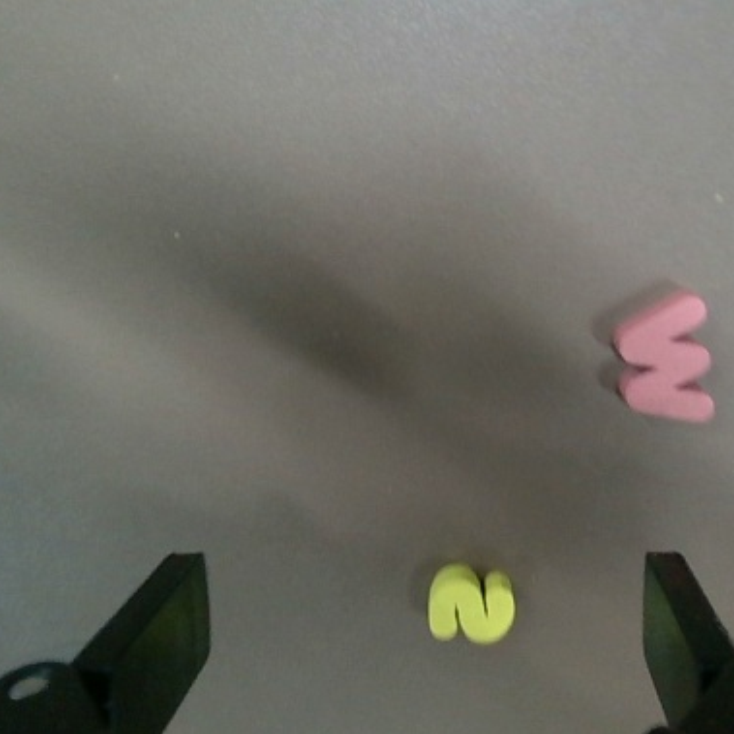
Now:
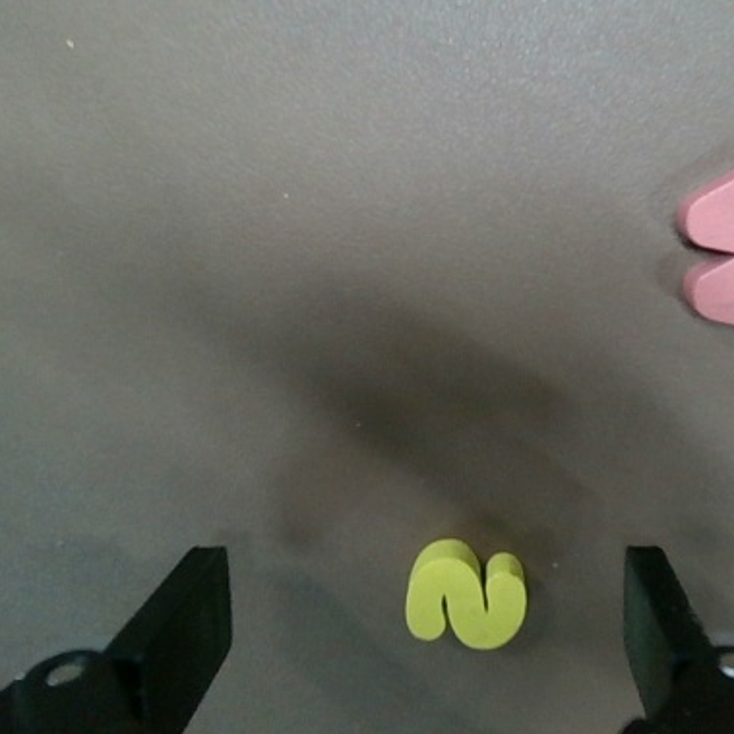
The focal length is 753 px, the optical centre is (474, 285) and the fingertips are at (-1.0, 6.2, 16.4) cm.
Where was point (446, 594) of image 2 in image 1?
[457, 603]
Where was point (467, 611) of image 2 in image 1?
[473, 616]
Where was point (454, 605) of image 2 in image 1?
[463, 611]
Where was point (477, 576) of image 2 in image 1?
[478, 589]
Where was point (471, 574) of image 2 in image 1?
[474, 588]
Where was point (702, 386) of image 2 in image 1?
[634, 453]
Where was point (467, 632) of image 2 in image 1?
[473, 632]
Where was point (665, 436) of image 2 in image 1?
[609, 489]
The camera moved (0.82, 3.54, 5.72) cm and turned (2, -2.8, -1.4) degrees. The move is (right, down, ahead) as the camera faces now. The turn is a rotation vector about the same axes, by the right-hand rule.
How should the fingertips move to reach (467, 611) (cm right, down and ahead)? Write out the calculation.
Same point in image 1: (473, 616)
Lens distortion: small
With the camera's turn undone = (473, 616) rotated by (-2, 2.8, 1.4) degrees = (502, 649)
Disparity in y = 649 - 611 = 38 px
Pixels from centre = 649 - 285 = 364 px
Depth = (focal length × move down - pixels from centre × move ahead) / disparity = (753 × 3.54 - 364 × 5.72) / 38 = (2665.62 - 2082.08) / 38 = 583.54 / 38 = 15.4 cm
Right of the camera = (x - centre x) × depth / focal length = (467 - 474) × 15.4 / 753 = -0.1 cm
Down from the camera = (y - centre y) × depth / focal length = (611 - 285) × 15.4 / 753 = 6.7 cm
Offset = (right, down, depth) - fingertips = (-0.1, 6.7, 15.4) - (-1.0, 6.2, 16.4) = (0.9, 0.5, -1.0) cm
Between the fingers? yes
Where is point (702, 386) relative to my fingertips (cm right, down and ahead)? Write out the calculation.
Same point in image 1: (634, 453)
Lens distortion: small
With the camera's turn undone = (634, 453) rotated by (-2, 2.8, 1.4) degrees = (670, 487)
Disparity in y = 487 - 386 = 101 px
Pixels from centre = 487 - 285 = 202 px
Depth = (focal length × move down - pixels from centre × move ahead) / disparity = (753 × 3.54 - 202 × 5.72) / 101 = (2665.62 - 1155.44) / 101 = 1510.18 / 101 = 15.0 cm
Right of the camera = (x - centre x) × depth / focal length = (702 - 474) × 15.0 / 753 = 4.5 cm
Down from the camera = (y - centre y) × depth / focal length = (386 - 285) × 15.0 / 753 = 2.0 cm
Offset = (right, down, depth) - fingertips = (4.5, 2.0, 15.0) - (-1.0, 6.2, 16.4) = (5.5, -4.2, -1.4) cm
Between the fingers? no
